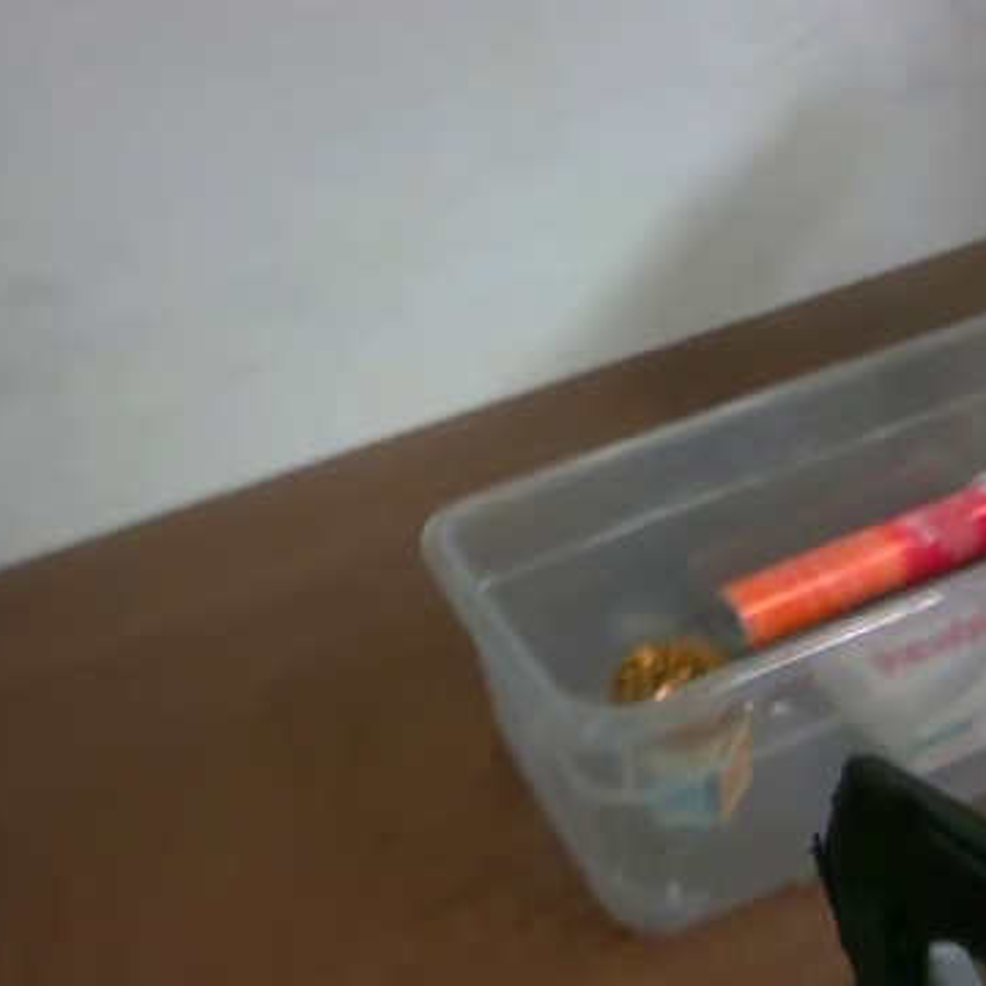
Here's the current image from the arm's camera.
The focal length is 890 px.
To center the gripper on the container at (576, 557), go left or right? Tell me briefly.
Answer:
Going by the photo, right.
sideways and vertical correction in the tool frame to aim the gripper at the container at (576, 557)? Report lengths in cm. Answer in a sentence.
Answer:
You'd move 6.6cm right and 10.1cm down.
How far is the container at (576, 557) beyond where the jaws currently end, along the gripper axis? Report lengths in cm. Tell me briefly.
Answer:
Around 22.9cm to go.
